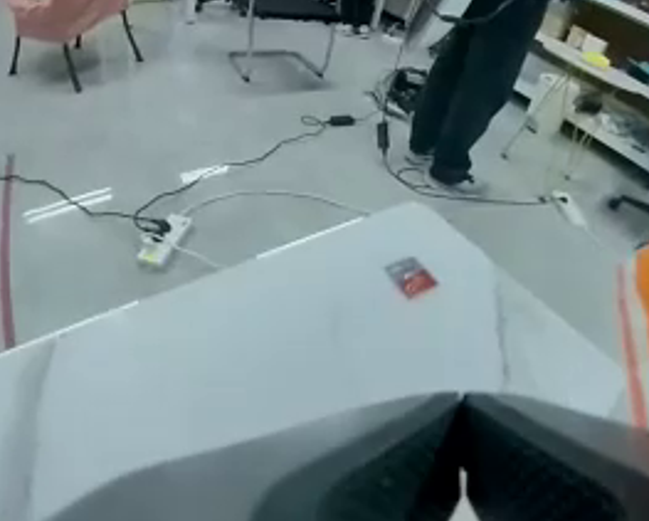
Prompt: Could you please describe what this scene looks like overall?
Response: A gripper is held over a white tabletop with a small red and grey item lying on it. Beyond the table, cables and a power strip lie across a pale grey floor, and a person in dark trousers is standing nearby. Chairs and cluttered shelves can be seen towards the edges of the room.

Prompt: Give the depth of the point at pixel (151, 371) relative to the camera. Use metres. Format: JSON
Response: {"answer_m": 0.43}

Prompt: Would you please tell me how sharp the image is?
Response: Somewhat soft and blurry.

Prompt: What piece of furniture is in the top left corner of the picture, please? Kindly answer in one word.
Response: Chair

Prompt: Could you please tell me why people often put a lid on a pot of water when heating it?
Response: A lid traps heat, so the water comes to the boil faster.

